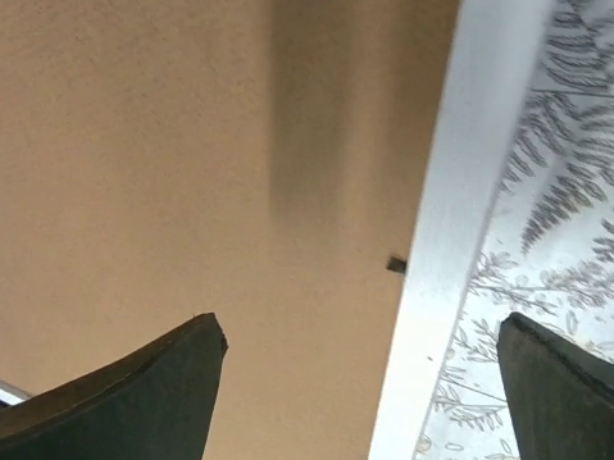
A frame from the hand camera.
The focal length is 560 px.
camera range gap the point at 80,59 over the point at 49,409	9.7cm
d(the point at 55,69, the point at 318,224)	9.9cm
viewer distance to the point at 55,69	18.9cm
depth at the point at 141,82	17.7cm
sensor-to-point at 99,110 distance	19.1cm
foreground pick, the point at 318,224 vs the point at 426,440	the point at 318,224
